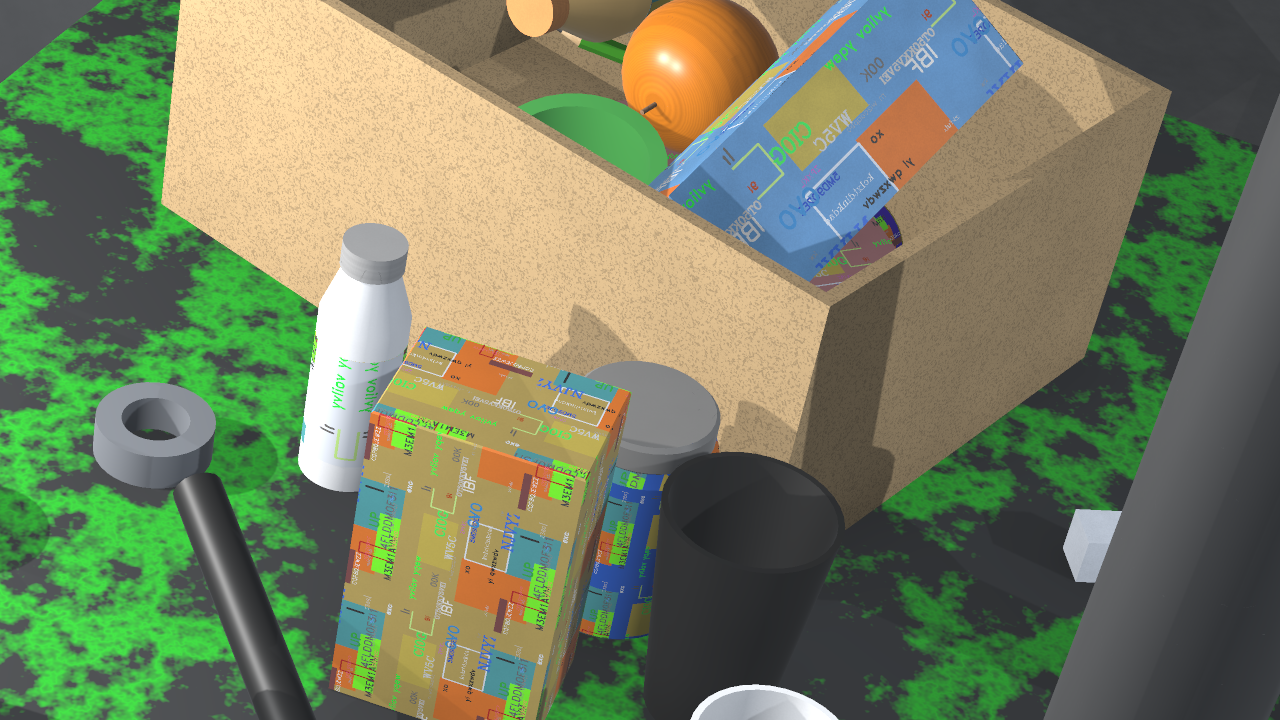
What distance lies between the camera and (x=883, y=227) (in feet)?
5.163

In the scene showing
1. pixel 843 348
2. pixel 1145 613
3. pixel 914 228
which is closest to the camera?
pixel 1145 613

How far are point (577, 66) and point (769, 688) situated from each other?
60.7cm

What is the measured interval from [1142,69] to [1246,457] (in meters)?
2.809

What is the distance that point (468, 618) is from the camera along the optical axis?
124.7 centimetres

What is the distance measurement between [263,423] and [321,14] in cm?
19.9

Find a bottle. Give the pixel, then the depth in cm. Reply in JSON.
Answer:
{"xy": [354, 353], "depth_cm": 135.2}

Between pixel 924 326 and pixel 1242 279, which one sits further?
pixel 924 326

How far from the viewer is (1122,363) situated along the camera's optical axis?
160.0cm

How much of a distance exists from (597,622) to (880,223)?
1.107ft

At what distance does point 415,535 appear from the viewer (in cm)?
123.1

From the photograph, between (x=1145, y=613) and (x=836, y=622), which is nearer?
(x=1145, y=613)

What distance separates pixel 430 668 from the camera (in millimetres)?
1269

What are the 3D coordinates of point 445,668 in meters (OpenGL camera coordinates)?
(-0.083, -0.132, -1.267)

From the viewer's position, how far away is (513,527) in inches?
47.78

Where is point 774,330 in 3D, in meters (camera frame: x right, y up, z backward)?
(0.060, 0.013, -1.319)

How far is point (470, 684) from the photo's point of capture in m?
1.268

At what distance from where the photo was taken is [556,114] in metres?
1.472
